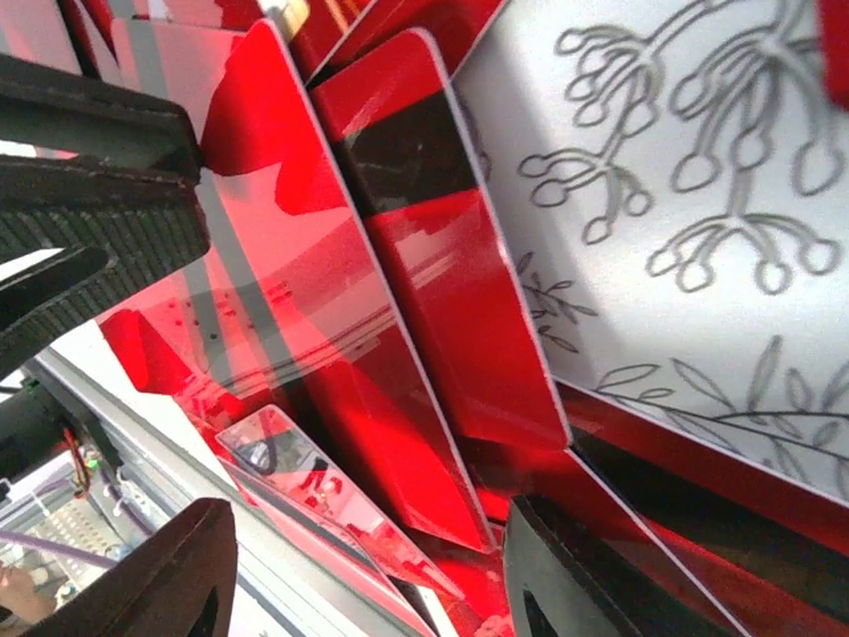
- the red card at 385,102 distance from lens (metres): 0.07
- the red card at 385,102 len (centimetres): 6
